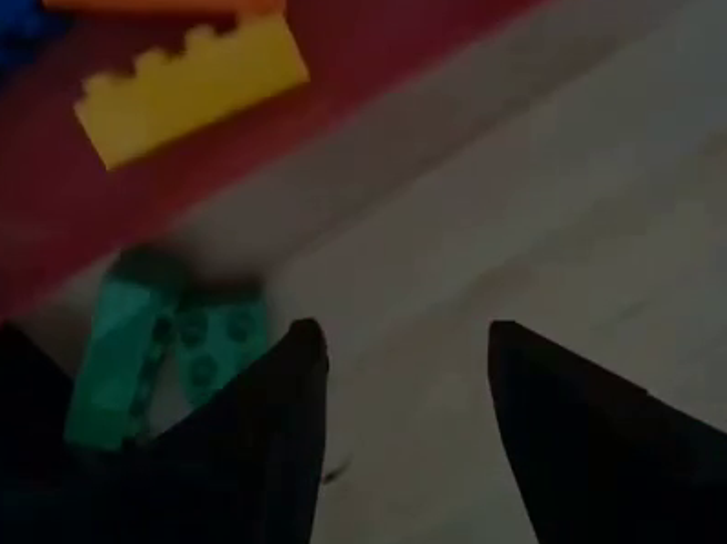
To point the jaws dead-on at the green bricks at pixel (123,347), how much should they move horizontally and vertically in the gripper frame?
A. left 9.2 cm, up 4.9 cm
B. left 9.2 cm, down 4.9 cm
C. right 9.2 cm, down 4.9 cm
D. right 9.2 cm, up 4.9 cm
B
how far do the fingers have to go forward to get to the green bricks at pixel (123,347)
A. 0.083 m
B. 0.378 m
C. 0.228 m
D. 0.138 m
A
